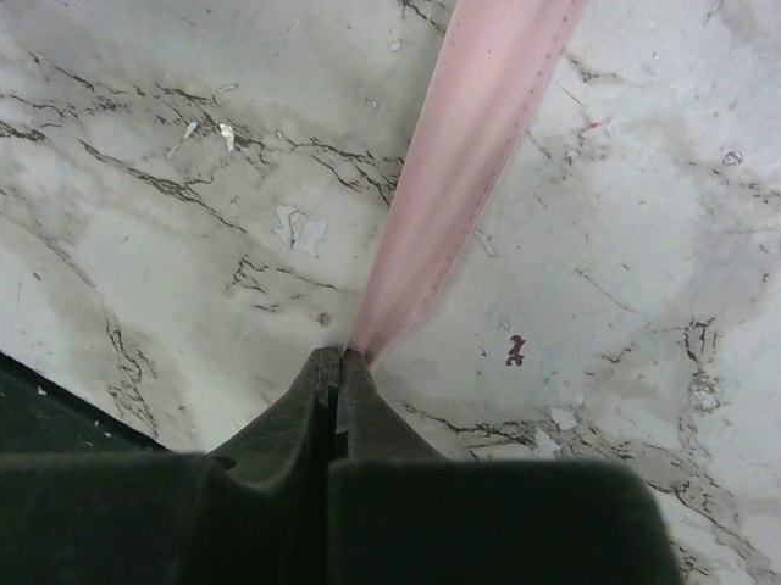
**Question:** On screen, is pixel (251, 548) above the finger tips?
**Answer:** No.

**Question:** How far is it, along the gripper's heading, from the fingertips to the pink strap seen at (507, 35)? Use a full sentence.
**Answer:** The forward offset of the pink strap seen at (507, 35) from the gripper's fingertips along the tool axis is 3.7 centimetres.

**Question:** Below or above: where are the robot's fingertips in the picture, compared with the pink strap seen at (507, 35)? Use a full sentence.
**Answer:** The robot's fingertips appear below the pink strap seen at (507, 35) in the picture.

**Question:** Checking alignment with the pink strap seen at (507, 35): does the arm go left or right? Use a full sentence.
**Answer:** In the photo, the pink strap seen at (507, 35) is found to the right of the gripper.

